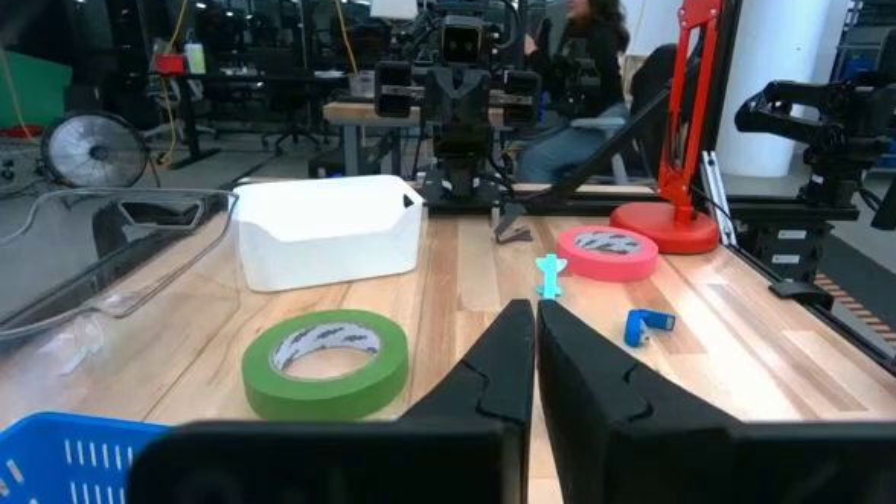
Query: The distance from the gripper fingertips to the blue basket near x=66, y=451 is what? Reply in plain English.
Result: Straight-line range from the fingertips to the blue basket: 11.0 inches.
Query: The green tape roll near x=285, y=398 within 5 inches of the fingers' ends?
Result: No
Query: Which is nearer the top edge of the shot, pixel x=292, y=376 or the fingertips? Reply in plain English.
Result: The fingertips are nearer the top of the shot than pixel x=292, y=376.
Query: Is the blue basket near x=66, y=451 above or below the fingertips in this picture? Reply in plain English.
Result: The blue basket near x=66, y=451 appears below the fingertips in the picture.
